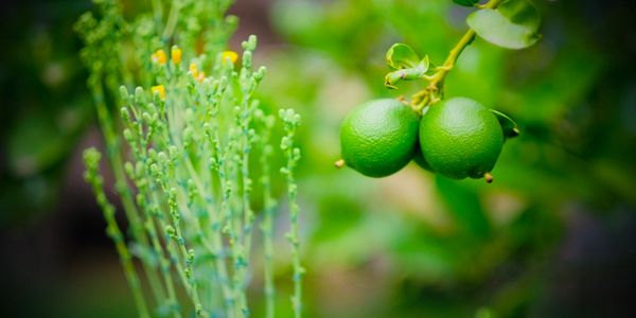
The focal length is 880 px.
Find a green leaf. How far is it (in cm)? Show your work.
Position in the image: (407, 73)
Edges: (385, 83), (429, 64)
Span in the image = sqrt((429 - 385)^2 + (83 - 64)^2) = 48 px
True span ≈ 2.6 cm
Depth = focal length * true span / span in the image = 880 * 2.6 / 48 = 47.7 cm
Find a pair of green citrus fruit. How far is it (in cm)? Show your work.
Position in the image: (422, 138)
Edges: (341, 138), (502, 140)
Span in the image = sqrt((502 - 341)^2 + (140 - 138)^2) = 161 px
True span ≈ 9.1 cm
Depth = focal length * true span / span in the image = 880 * 9.1 / 161 = 49.7 cm
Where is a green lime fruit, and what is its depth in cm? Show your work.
Position in the image: (461, 139)
Edges: (424, 113), (495, 162)
Span in the image = sqrt((495 - 424)^2 + (162 - 113)^2) = 86 px
True span ≈ 4.8 cm
Depth = focal length * true span / span in the image = 880 * 4.8 / 86 = 49.1 cm
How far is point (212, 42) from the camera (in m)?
0.616
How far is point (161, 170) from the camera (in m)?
0.500
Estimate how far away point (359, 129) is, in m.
0.509
